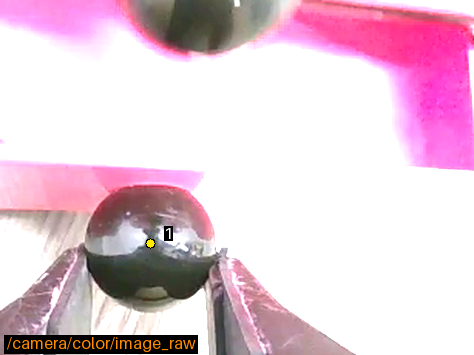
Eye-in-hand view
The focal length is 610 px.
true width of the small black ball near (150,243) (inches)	1.2
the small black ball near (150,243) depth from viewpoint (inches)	5.1
